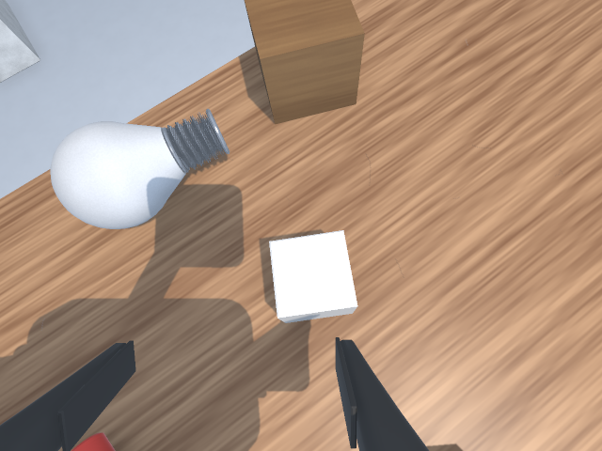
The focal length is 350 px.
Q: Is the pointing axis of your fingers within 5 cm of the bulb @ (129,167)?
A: nope
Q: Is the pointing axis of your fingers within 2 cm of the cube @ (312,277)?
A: nope
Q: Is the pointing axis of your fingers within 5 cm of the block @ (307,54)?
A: nope
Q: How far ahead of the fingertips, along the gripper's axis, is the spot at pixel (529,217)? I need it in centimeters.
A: about 7.0 cm
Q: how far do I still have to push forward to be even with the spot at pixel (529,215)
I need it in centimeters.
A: about 7.1 cm
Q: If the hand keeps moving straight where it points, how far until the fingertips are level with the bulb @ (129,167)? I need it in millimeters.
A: about 49 mm
